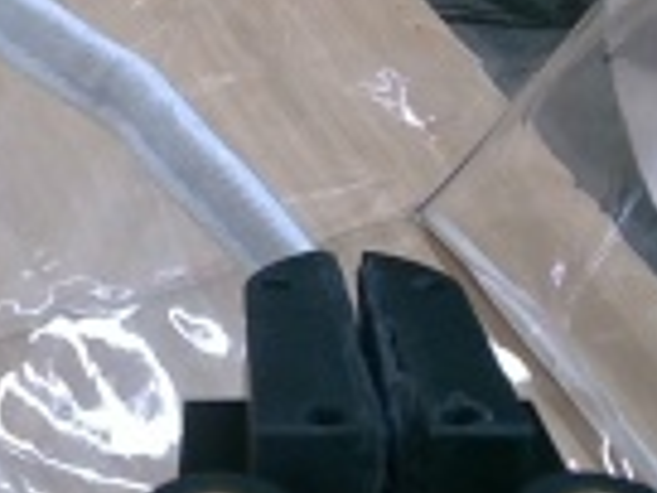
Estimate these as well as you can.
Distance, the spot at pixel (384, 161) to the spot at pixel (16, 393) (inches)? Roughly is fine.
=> Approx. 7 inches.
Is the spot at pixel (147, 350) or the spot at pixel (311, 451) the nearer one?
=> The spot at pixel (311, 451).
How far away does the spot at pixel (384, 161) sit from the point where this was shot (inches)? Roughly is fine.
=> Approx. 17 inches.
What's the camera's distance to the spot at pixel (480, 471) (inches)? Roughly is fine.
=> Approx. 3 inches.
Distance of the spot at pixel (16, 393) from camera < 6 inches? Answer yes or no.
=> No.
